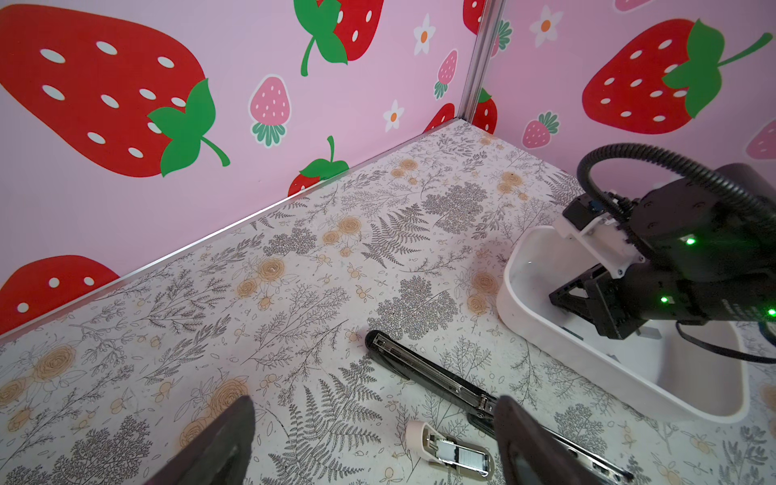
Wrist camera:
### What lateral direction should the gripper take to approach the tray seen at x=546, y=336?
right

### Quick check: is the end effector to the left of the black stapler seen at x=441, y=382?
yes

### Is 10 in of forward travel too little to carry the fingertips to the point where they line up with the tray seen at x=546, y=336?
no

